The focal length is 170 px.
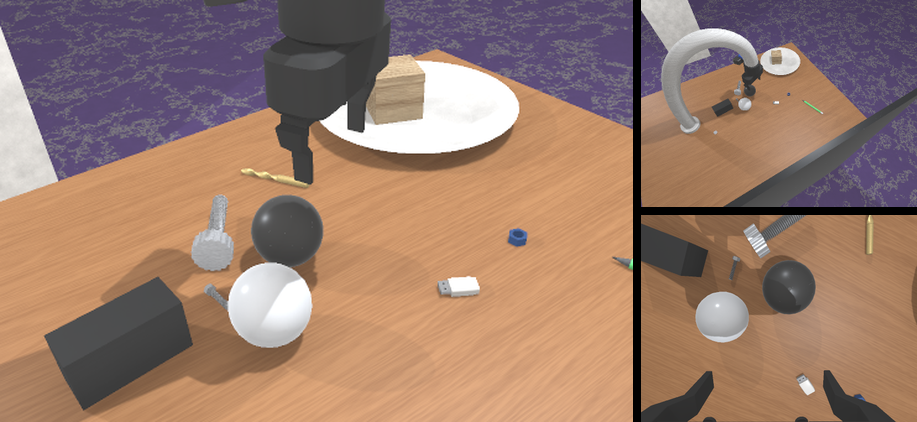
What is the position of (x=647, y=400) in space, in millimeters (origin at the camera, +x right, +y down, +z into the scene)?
(-230, 143, 290)

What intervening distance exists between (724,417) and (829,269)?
0.304 metres

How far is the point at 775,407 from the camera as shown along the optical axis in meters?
0.286

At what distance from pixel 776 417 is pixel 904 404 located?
8.52 inches

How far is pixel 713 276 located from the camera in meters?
0.242

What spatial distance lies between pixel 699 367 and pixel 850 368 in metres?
0.245

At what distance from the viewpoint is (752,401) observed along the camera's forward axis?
28.5cm

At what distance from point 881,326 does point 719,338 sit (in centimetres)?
23.2

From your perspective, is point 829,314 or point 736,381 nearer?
point 829,314

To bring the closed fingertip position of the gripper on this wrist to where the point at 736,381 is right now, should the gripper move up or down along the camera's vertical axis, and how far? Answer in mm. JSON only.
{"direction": "down", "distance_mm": 62}

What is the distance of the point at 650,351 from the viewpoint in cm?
27.1

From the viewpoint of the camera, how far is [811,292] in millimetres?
190

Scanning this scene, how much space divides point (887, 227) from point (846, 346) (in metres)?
0.175

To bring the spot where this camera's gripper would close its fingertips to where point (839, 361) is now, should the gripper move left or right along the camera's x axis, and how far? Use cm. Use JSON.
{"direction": "right", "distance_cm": 10.5}

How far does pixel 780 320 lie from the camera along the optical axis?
0.253 metres

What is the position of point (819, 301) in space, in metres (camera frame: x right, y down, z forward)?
(0.060, -0.024, 0.245)

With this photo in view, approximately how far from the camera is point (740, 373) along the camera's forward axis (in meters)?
0.274

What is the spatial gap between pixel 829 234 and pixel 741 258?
125mm

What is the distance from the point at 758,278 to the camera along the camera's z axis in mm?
241

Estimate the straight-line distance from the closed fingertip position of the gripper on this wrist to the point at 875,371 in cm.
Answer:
22.4

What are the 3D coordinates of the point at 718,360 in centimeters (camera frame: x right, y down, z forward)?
(-9.9, 6.9, 27.0)

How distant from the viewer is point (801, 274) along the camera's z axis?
7.09 inches

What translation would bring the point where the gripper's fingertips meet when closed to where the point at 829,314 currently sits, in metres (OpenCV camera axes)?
(0.083, -0.050, 0.131)
